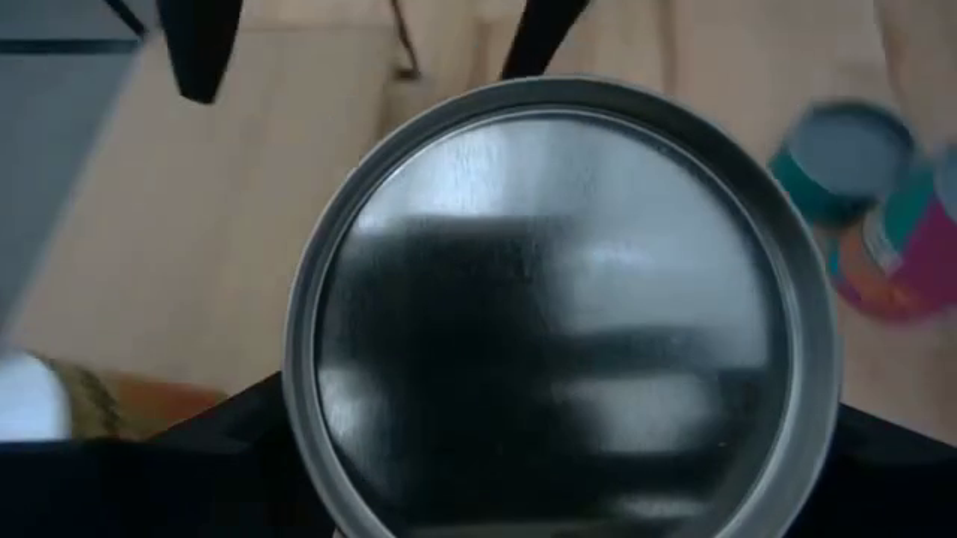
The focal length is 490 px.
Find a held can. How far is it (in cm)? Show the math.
Pixel: (562, 305)
Edge pixels: (290, 307), (832, 307)
Apparent size = 832 - 290 = 542 px
Real size ≈ 7.1 cm
Depth = focal length × real size / apparent size = 490 × 7.1 / 542 = 6.4 cm
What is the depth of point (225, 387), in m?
0.240
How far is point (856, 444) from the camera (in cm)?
6.0
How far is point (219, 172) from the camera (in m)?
0.294
